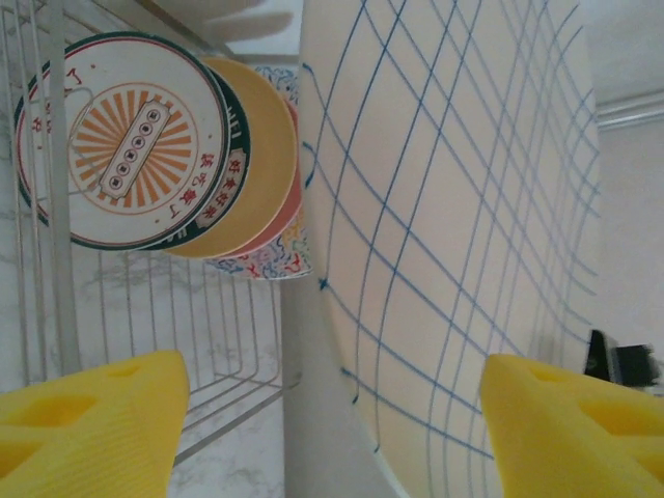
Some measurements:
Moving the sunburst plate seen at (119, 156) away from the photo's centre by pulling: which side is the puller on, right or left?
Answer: Left.
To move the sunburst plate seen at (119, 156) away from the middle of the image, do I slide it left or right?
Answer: Left.
